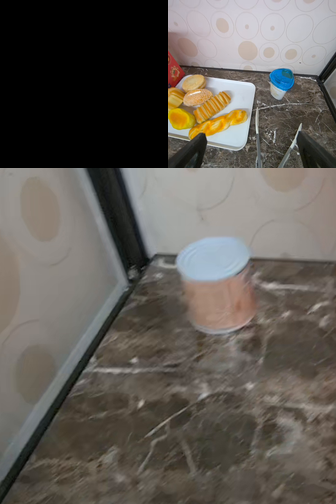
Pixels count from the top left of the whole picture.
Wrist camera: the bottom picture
| true distance the pink can near <218, 285> to pixel <263, 315> | 7.1cm. |
| true distance pixel <136, 423> to pixel <26, 341> | 15.8cm. |
| the pink can near <218, 285> depth from viewpoint | 40.8cm. |
| pixel <244, 438> to pixel <163, 449> dist | 6.8cm. |
| pixel <86, 174> depth from viewpoint | 55.9cm. |
